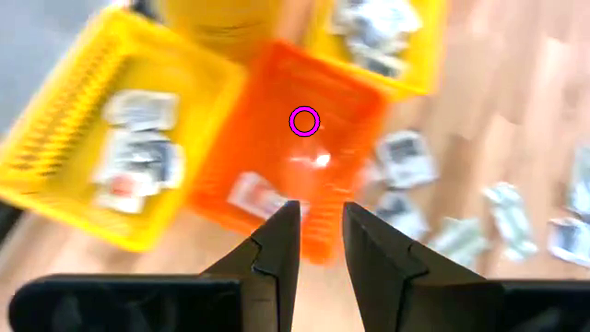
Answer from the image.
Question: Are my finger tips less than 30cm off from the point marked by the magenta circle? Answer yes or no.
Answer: yes

